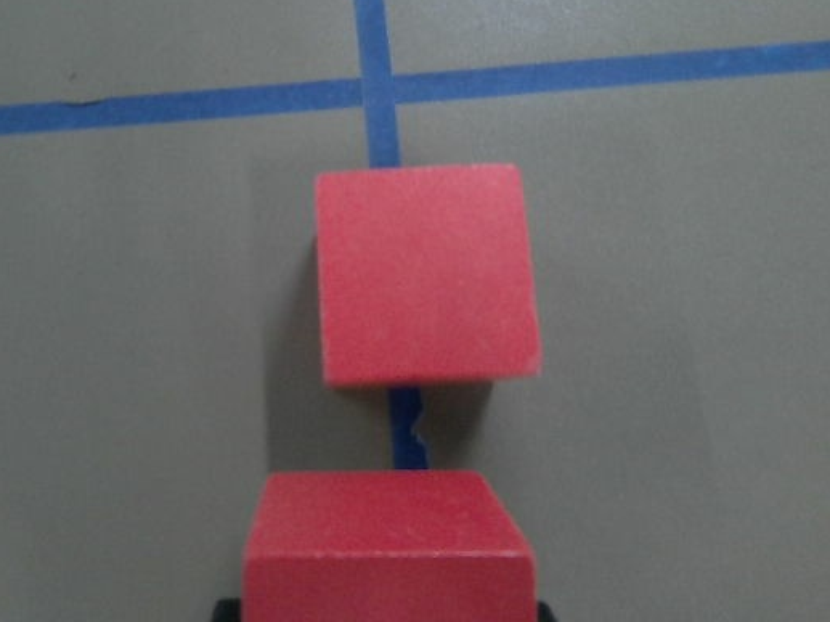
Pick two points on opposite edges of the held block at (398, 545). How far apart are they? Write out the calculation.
True size ≈ 5.1 cm
Opposite edges: (246, 545), (528, 545)
Size in the image = 528 - 246 = 282 px
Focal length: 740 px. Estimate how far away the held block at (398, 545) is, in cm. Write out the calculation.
Depth = focal length × true size / size in the image = 740 × 5.1 / 282 = 13.4 cm
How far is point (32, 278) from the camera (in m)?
0.230
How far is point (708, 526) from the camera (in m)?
0.206
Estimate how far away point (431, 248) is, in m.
0.175
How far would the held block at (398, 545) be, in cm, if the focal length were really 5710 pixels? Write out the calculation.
Depth = focal length × true size / size in the image = 5710 × 5.1 / 282 = 103.3 cm
